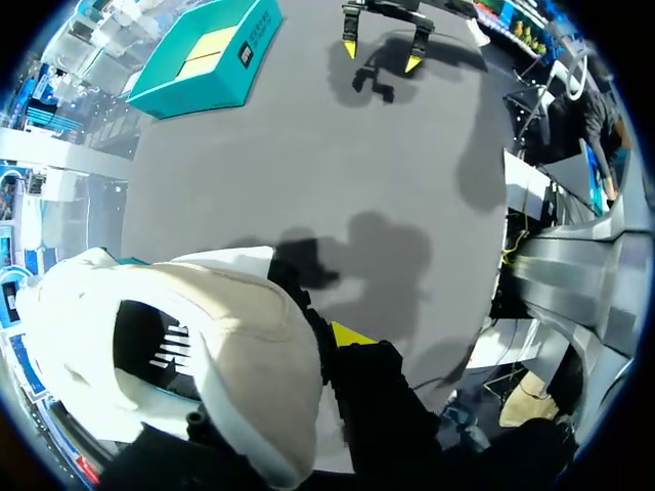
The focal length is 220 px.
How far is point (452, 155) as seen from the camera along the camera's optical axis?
35.3 cm

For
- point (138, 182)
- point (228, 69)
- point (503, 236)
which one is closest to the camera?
point (228, 69)

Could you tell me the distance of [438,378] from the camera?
377 millimetres

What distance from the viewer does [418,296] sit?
0.376 meters

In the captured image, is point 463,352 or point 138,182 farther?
point 138,182

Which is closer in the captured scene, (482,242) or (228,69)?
(228,69)

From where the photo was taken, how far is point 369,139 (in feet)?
1.210

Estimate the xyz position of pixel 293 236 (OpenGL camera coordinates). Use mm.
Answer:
(-49, 14, -392)

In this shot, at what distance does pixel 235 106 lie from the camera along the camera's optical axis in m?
0.389

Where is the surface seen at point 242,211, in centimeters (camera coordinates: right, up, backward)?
(-15.1, 6.5, -39.9)

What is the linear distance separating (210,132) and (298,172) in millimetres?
240

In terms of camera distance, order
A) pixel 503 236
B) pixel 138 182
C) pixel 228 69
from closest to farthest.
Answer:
pixel 228 69, pixel 503 236, pixel 138 182

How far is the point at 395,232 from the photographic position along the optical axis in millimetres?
374

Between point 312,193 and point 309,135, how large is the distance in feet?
0.387

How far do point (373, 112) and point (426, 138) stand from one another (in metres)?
0.119

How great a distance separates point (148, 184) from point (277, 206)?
15.02 inches

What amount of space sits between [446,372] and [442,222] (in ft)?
1.136

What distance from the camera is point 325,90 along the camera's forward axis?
37.0cm

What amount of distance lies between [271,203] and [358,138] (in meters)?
0.205

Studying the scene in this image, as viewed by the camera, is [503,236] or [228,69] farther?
[503,236]

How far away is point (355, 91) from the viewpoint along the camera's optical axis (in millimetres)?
364

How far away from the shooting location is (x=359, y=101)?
1.199ft

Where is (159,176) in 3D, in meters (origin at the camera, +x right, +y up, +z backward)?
(-0.406, 0.172, -0.416)
